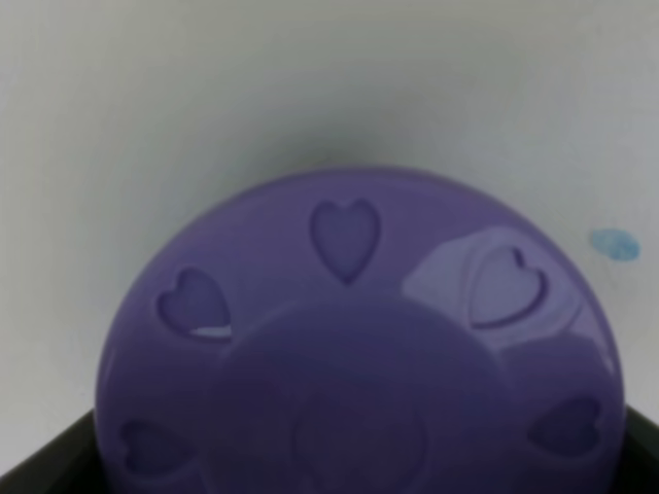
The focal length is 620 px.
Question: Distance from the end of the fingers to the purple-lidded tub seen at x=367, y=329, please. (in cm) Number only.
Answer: 4.8

